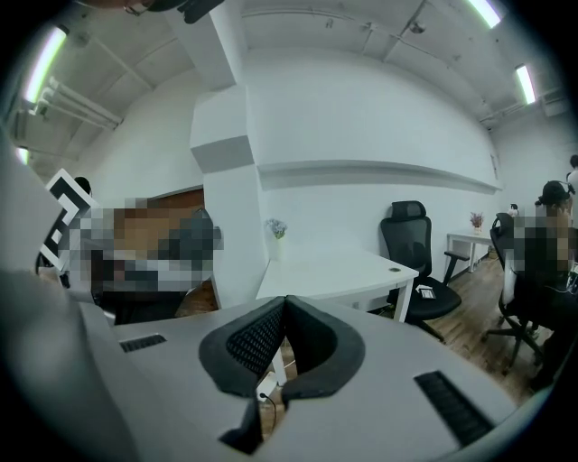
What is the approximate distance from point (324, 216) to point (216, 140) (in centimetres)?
95.0

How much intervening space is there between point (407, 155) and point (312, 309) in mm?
1491

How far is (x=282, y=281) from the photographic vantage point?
0.667 m

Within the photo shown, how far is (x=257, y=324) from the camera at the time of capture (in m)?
0.071

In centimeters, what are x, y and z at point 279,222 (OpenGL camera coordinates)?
(-6.5, 4.4, -95.4)

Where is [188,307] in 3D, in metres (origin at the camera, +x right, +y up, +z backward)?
(-1.046, -0.820, -1.113)

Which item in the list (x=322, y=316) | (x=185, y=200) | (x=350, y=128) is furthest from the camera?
(x=185, y=200)

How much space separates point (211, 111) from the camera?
693 millimetres

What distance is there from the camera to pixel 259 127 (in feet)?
2.861

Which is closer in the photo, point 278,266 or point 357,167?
point 278,266

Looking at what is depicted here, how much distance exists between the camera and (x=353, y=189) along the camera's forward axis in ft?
3.508

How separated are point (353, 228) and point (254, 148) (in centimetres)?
99.1

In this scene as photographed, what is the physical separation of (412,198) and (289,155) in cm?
126.2

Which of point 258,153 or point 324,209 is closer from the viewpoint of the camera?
point 258,153

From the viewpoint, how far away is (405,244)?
96.0cm

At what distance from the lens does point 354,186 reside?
3.504 feet

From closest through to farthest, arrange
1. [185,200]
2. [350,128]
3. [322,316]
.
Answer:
[322,316] < [350,128] < [185,200]

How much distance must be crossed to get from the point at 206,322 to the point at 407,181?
166.8 cm

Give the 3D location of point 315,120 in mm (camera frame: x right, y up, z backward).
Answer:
(205, 827, -871)

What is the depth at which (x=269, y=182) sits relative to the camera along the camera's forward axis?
1.066 meters

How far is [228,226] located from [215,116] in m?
0.765

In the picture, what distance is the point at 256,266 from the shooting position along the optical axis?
910mm
